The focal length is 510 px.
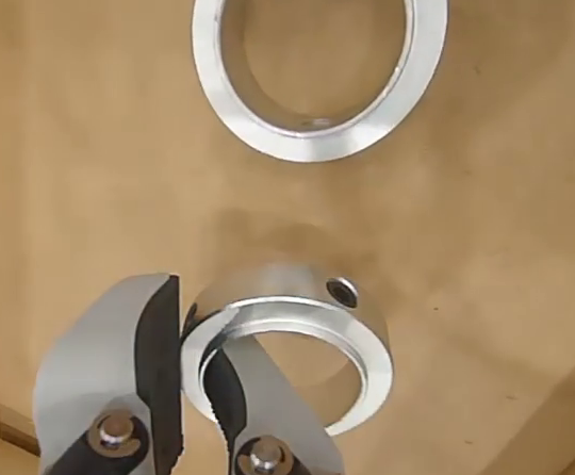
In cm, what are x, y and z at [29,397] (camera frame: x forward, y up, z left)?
(19.7, -6.7, 11.0)

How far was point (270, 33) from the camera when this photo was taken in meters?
0.121

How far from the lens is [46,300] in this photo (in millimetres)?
171

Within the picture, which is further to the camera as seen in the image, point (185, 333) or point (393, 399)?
point (393, 399)

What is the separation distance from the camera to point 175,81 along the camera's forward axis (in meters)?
0.130

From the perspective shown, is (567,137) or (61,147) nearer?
(567,137)

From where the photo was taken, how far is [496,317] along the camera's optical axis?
0.137 meters

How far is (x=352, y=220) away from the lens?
13.5 centimetres

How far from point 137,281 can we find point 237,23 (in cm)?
6.0

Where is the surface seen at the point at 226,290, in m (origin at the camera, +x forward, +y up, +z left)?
(0.113, -0.012, 0.013)

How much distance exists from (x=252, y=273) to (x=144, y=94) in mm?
56

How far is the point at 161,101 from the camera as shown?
0.133m

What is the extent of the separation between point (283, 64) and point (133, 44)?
1.50 inches

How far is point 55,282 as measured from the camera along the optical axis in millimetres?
167

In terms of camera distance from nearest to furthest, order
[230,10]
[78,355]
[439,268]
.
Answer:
1. [78,355]
2. [230,10]
3. [439,268]

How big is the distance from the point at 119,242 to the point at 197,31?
0.069 m

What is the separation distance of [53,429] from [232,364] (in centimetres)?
3.9

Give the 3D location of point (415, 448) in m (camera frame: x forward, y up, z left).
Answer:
(0.159, -0.066, -0.041)

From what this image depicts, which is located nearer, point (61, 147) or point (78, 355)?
point (78, 355)

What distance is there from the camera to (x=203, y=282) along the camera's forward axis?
6.01 inches

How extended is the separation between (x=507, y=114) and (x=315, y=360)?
0.249 ft

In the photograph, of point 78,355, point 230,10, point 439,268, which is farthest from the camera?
point 439,268

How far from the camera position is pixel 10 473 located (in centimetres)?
19.4
